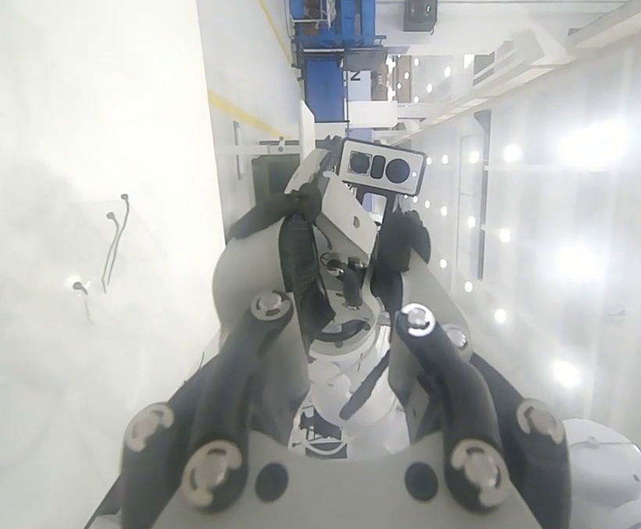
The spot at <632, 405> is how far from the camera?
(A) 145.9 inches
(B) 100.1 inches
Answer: (A) 145.9 inches
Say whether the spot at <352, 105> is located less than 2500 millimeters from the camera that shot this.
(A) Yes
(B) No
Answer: (B) No
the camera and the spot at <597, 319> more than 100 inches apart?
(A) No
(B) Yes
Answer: (B) Yes
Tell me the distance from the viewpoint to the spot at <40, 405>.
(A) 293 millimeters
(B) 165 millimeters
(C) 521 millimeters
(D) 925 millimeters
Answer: (A) 293 millimeters
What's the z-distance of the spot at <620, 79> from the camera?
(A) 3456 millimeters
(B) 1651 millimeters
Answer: (A) 3456 millimeters
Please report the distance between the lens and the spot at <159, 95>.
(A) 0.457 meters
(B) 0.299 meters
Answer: (A) 0.457 meters
